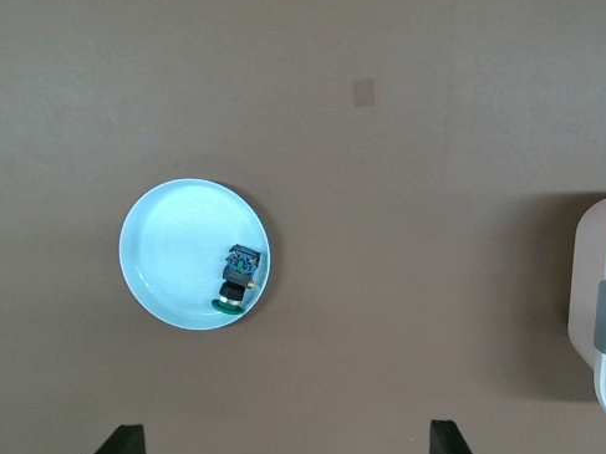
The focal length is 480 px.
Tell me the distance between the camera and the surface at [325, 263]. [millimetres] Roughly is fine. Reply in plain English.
582 mm from the camera.

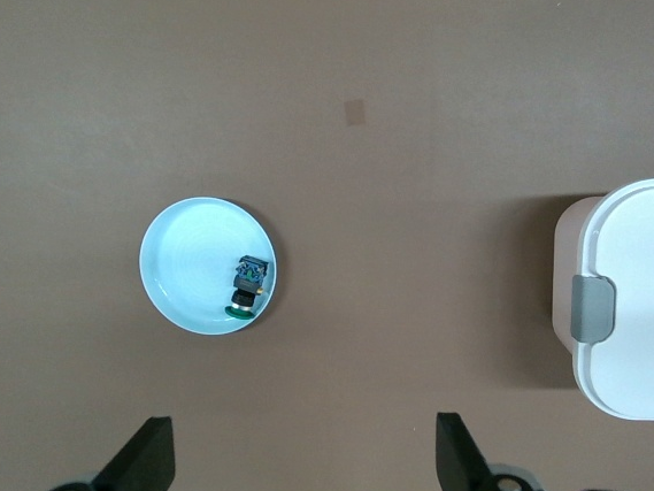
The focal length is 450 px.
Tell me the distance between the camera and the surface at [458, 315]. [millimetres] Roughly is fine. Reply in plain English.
582 mm from the camera.

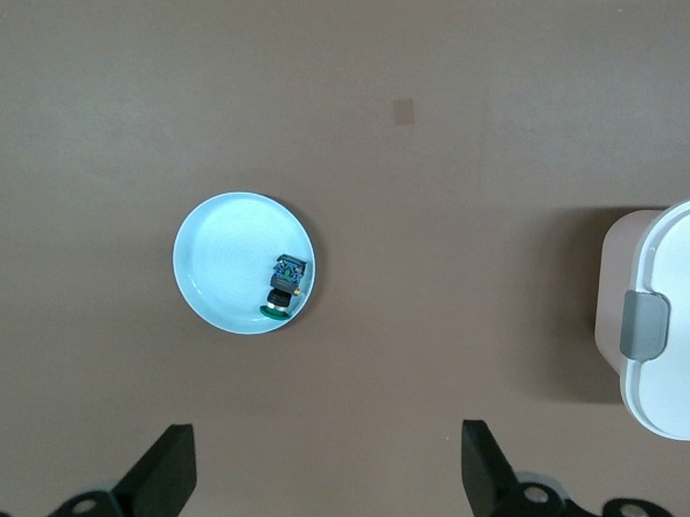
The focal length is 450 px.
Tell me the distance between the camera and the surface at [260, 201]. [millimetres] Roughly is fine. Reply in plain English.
573 mm from the camera.

